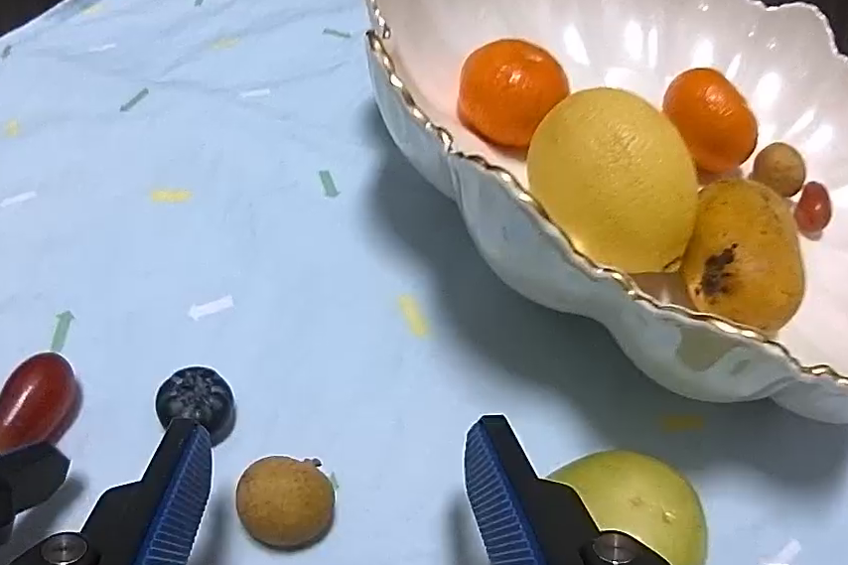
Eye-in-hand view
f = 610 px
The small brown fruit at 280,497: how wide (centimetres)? 2.3 cm
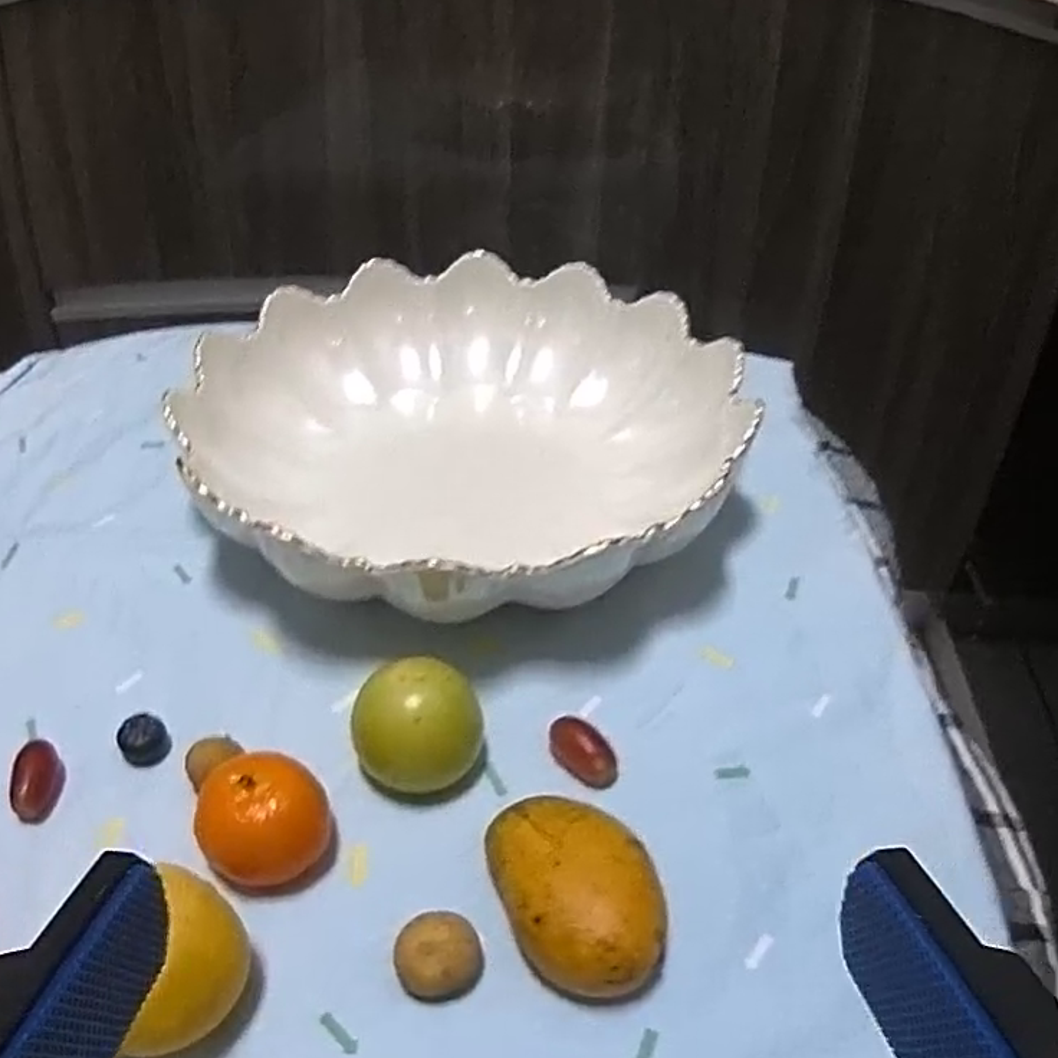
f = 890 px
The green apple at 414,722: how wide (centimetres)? 4.7 cm
